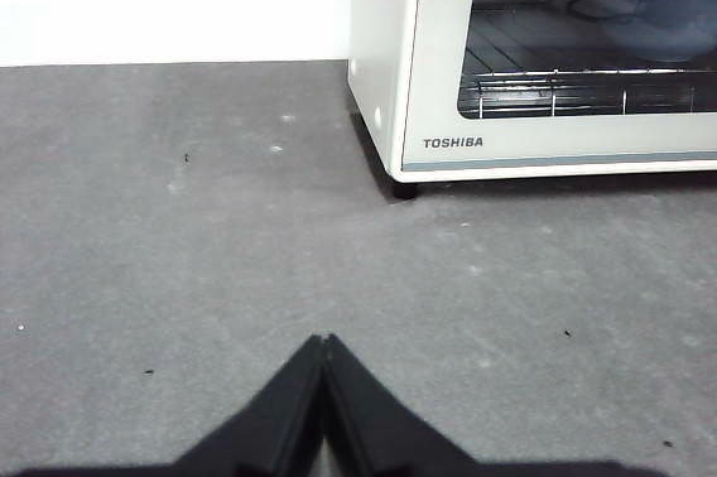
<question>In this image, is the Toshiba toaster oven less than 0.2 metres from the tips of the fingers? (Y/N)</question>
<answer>N</answer>
